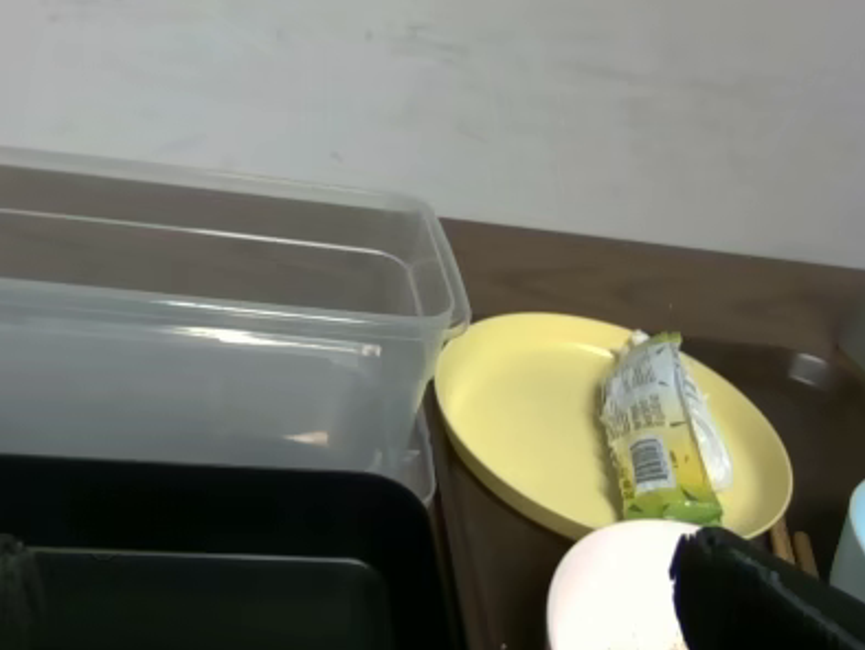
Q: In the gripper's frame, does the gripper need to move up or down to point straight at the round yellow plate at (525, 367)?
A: The gripper should go down.
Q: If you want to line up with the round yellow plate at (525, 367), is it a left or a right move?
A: Right, judging by the image.
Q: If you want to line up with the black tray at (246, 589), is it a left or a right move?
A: Left, judging by the image.
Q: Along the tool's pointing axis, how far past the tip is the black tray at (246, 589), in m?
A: Approx. 0.132 meters.
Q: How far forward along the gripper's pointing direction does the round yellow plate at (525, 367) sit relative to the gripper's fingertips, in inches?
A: It's 11.9 inches.
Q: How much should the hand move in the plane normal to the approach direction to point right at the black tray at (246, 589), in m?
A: It's 0.041 meters to the left and 0.145 meters down in the gripper's frame.
